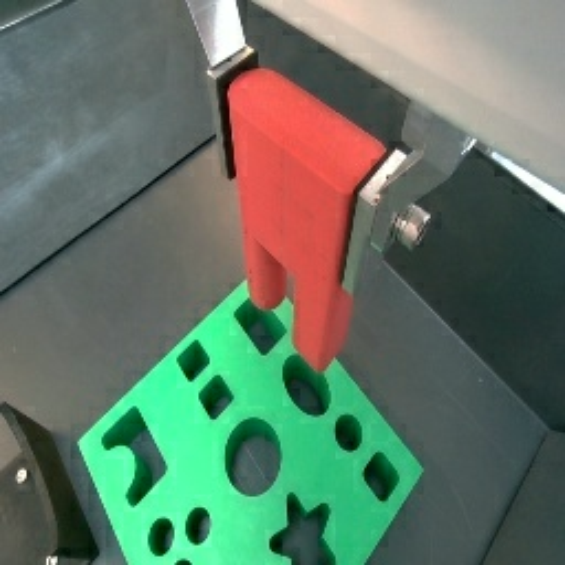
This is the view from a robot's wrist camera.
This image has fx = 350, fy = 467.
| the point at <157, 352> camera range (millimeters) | 417 |
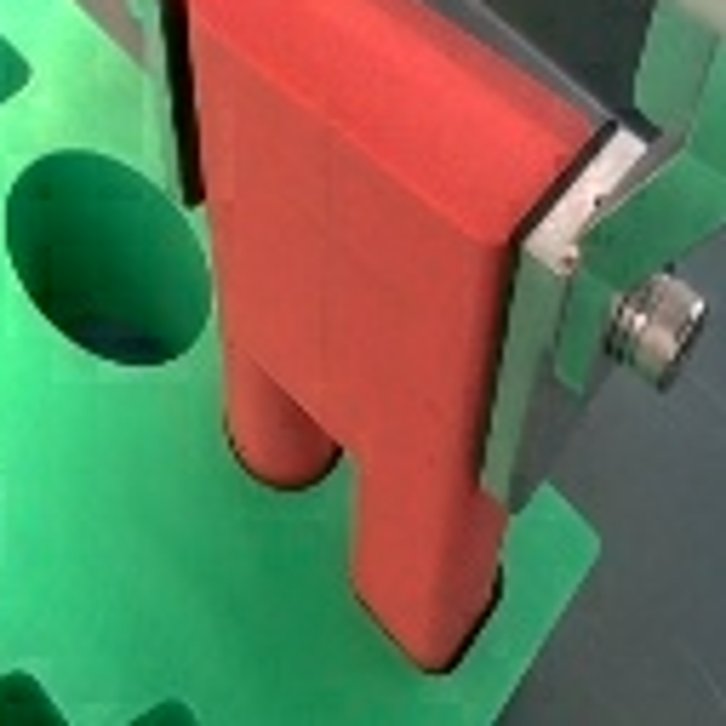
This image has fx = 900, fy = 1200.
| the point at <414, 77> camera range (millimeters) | 124 |
